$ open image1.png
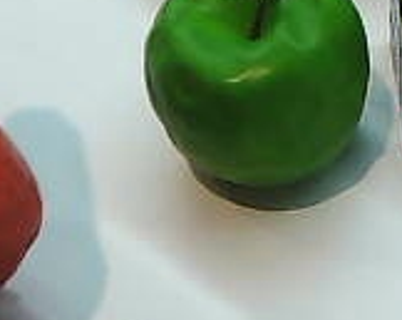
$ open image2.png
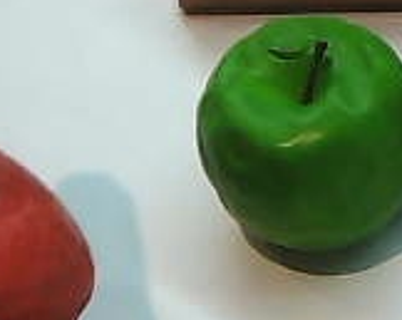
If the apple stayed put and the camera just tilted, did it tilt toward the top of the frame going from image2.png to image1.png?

no

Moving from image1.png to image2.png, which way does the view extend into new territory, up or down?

up

